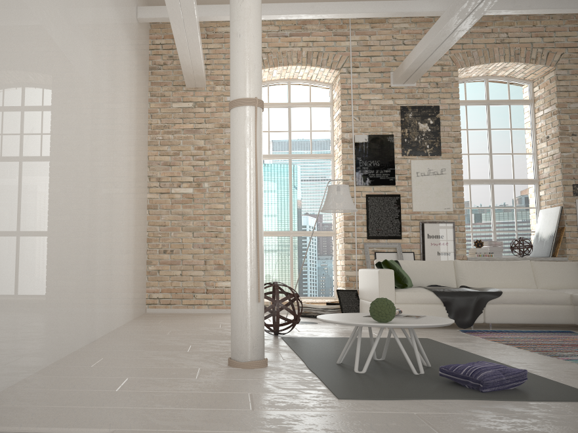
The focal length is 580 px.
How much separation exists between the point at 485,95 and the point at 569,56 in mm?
1255

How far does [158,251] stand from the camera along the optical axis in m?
8.75

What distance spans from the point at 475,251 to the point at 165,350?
231 inches

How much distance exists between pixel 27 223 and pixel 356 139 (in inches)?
252

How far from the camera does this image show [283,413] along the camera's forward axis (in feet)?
9.32

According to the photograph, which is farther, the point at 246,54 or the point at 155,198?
the point at 155,198

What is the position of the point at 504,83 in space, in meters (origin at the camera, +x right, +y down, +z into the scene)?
(3.48, -2.19, 10.23)

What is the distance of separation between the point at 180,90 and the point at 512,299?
17.8ft

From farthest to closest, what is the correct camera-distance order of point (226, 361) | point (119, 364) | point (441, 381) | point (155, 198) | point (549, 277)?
point (155, 198) → point (549, 277) → point (226, 361) → point (119, 364) → point (441, 381)

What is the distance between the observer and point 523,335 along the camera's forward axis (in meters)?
6.52

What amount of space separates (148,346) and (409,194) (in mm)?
5350

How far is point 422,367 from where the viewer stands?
4262mm

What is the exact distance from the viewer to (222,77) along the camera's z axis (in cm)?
907

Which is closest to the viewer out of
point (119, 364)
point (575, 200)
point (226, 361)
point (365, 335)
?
point (119, 364)

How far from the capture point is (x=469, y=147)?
10081 millimetres

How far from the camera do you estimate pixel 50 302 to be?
156 inches

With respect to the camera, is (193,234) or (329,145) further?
(329,145)

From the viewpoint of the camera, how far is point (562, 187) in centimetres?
943

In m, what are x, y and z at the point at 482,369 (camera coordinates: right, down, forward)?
(1.08, 0.87, 3.54)

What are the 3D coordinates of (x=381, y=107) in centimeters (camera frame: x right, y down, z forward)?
(140, -169, 928)

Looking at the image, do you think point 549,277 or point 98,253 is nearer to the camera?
point 98,253

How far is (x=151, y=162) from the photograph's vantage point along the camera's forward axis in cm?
885

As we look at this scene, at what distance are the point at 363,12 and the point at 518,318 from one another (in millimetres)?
4290
